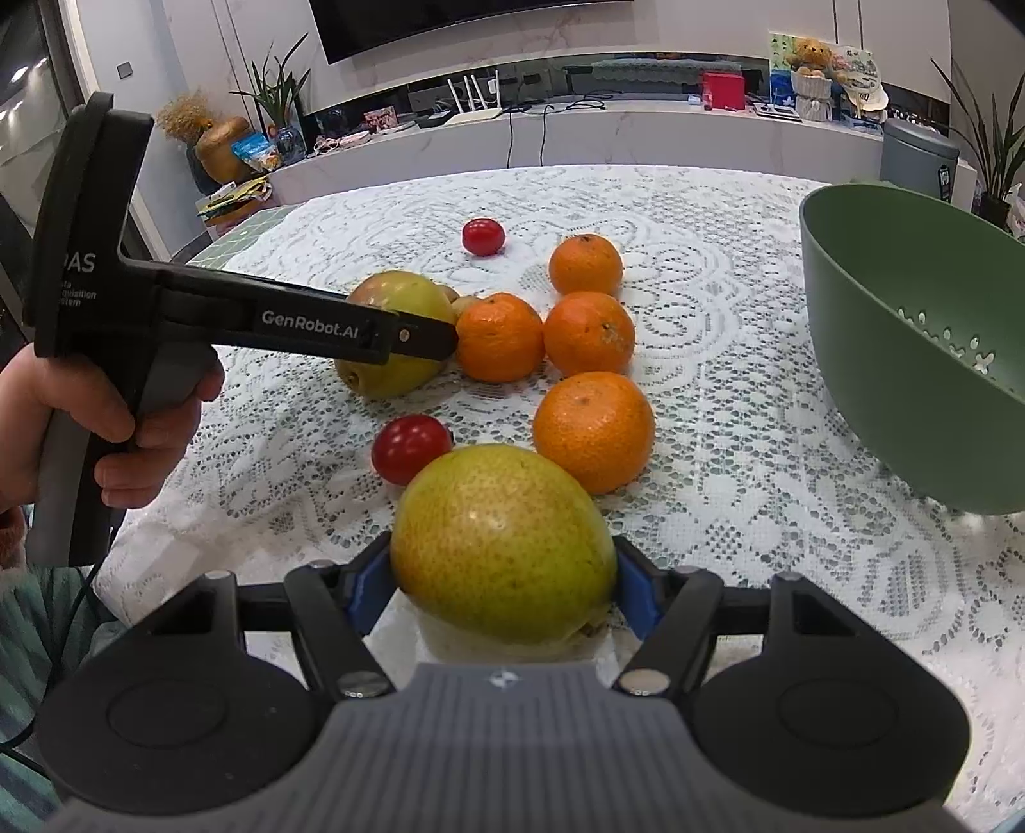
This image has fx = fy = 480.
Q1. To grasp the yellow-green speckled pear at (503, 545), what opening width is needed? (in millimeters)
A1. 59 millimeters

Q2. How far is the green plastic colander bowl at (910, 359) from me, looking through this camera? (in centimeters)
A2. 10.8 centimeters

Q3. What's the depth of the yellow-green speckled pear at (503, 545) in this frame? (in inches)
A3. 4.2 inches

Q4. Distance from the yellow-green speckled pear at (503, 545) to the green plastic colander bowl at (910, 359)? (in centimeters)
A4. 13.4 centimeters

